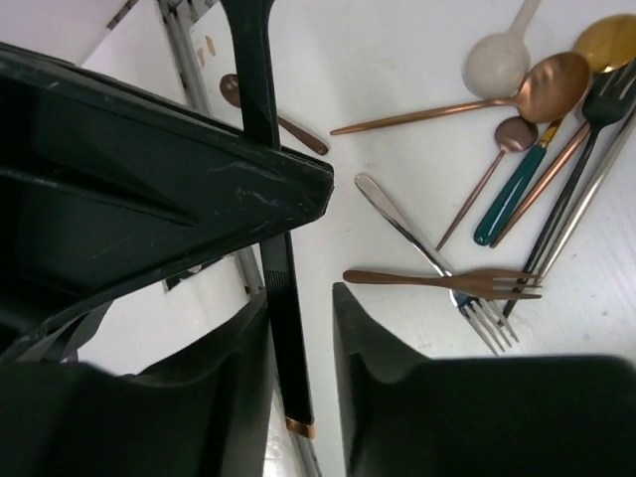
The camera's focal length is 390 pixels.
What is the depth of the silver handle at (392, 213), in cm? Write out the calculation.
True span ≈ 12.4 cm
Edge pixels: (356, 175), (450, 275)
Span in pixels = √((450 − 356)² + (275 − 175)²) = 137 px
Depth = focal length × true span ÷ span in pixels = 390 × 12.4 ÷ 137 = 35.3 cm
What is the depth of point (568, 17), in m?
0.286
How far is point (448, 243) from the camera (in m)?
0.327
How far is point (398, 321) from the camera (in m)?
0.347
